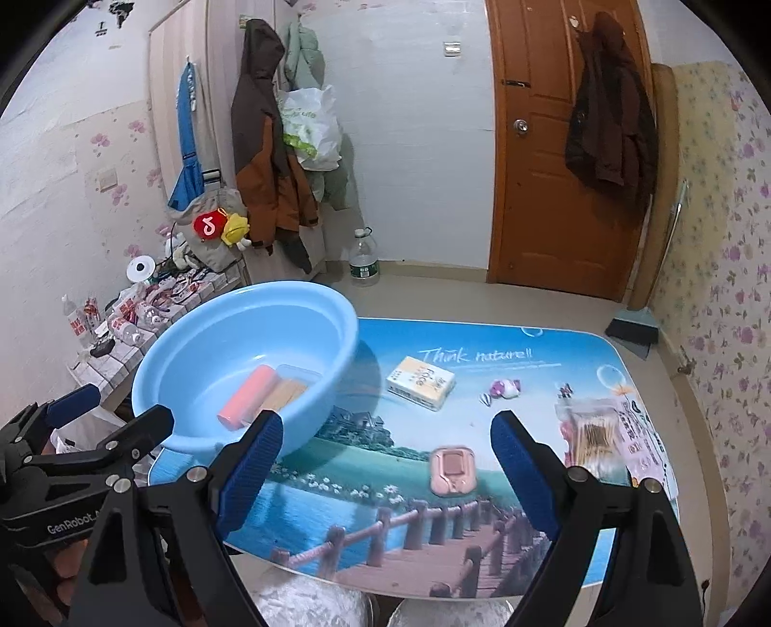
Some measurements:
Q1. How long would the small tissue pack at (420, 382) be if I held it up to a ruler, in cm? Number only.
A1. 6.7

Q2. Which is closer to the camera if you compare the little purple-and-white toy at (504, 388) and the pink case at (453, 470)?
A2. pink case

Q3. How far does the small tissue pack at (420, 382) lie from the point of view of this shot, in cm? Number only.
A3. 31.4

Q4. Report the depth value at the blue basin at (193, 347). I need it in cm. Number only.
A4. 32.3

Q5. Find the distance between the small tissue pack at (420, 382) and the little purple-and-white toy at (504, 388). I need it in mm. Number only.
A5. 95

